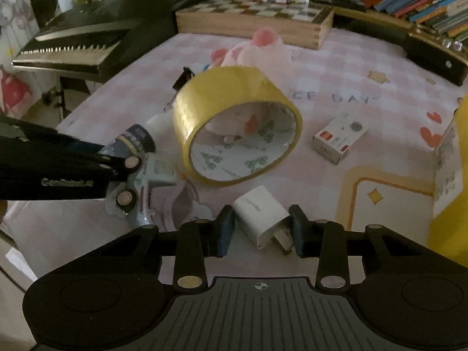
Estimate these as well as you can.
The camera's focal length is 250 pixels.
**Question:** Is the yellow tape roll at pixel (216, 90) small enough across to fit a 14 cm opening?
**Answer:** Yes

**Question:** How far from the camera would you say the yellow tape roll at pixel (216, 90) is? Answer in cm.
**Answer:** The z-distance from the camera to the yellow tape roll at pixel (216, 90) is 14.4 cm.

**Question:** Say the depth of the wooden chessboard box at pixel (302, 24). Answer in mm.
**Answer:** From the lens, the wooden chessboard box at pixel (302, 24) is about 342 mm away.

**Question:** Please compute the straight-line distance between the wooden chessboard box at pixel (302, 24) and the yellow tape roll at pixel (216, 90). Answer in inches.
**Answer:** The straight-line distance between the wooden chessboard box at pixel (302, 24) and the yellow tape roll at pixel (216, 90) is 10.7 in.

